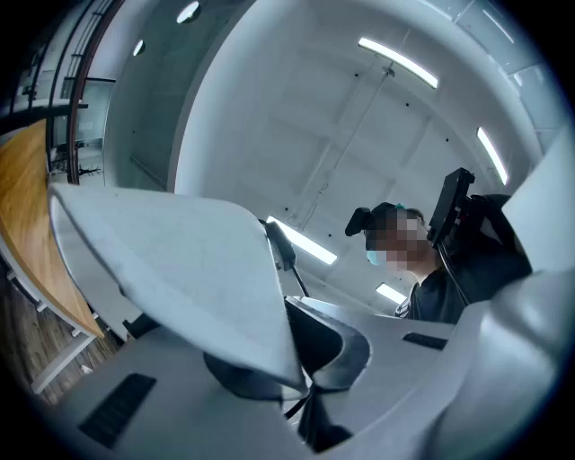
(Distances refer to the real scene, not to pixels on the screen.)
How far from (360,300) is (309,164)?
124.27 inches

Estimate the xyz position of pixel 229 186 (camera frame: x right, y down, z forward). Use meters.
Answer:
(-1.115, -0.866, 2.475)

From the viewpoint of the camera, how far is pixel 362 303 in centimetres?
277.7

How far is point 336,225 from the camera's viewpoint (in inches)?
95.83

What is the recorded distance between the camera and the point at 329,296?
2716 millimetres

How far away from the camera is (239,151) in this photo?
2.249 meters

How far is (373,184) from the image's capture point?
204.5 cm

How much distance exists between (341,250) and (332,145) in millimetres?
1902

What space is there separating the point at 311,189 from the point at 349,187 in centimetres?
66.0

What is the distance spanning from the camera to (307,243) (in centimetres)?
186.5

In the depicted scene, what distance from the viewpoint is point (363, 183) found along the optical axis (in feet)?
6.835

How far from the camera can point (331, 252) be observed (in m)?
1.842

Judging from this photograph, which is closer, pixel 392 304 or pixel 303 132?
pixel 303 132

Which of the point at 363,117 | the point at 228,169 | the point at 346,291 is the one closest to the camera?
the point at 363,117

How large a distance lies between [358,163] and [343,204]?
2.500 feet

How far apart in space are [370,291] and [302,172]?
9.624ft

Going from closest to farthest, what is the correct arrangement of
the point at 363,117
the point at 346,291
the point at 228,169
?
the point at 363,117, the point at 228,169, the point at 346,291

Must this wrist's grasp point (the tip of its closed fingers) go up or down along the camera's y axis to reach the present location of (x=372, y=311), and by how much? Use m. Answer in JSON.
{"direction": "down", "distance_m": 1.979}

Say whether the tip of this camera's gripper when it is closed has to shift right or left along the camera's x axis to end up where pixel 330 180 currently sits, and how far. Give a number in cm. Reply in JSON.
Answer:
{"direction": "right", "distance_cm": 74.4}

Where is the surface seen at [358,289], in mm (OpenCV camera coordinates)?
(1618, 1328, 2683)

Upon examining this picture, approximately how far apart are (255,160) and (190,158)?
47.04 inches

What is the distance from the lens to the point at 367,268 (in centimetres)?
247.3

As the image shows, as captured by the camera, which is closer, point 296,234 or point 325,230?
point 296,234

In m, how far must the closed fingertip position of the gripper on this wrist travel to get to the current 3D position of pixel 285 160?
2.473

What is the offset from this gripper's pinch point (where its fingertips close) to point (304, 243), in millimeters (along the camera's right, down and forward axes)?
(239, 123, 1770)

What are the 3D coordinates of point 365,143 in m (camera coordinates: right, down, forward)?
(1.313, -1.459, 1.847)
